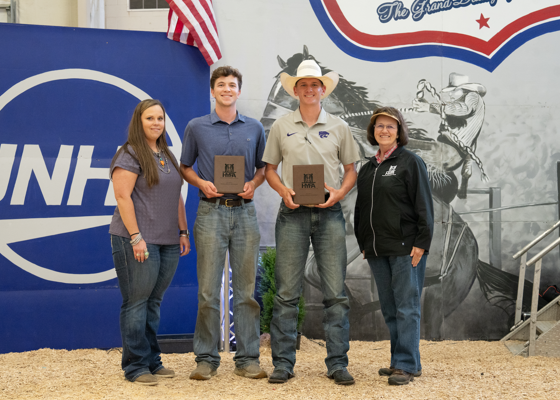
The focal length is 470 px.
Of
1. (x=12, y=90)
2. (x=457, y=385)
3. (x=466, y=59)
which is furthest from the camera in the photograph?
(x=466, y=59)

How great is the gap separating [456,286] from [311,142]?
10.0ft

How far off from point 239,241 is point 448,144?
3.11 metres

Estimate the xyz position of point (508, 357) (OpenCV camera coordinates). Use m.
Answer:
(2.10, 1.46, 4.29)

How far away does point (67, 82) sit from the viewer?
4.53 metres

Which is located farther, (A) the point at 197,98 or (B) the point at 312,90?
(A) the point at 197,98

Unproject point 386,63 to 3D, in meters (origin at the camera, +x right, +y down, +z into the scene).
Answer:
(1.20, -1.53, 5.20)

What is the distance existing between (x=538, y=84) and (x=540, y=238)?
1.82 m

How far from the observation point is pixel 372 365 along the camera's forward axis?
12.7 feet

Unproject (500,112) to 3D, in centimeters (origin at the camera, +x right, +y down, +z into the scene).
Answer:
(252, -101, 532)

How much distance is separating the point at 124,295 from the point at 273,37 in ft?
10.7

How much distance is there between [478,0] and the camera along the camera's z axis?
5.24 m

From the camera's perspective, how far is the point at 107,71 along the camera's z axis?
4.59 m

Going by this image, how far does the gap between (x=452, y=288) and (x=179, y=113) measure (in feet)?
11.7

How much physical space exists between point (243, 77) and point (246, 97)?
224 mm

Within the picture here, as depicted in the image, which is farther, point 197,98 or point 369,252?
point 197,98

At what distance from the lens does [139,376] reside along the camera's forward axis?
3.14 meters

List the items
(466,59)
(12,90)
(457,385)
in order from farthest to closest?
1. (466,59)
2. (12,90)
3. (457,385)

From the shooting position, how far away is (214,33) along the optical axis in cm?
476

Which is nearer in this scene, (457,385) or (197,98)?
(457,385)

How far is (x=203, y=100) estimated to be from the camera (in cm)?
477

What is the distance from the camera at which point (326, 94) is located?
139 inches

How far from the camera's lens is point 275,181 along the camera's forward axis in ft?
10.7
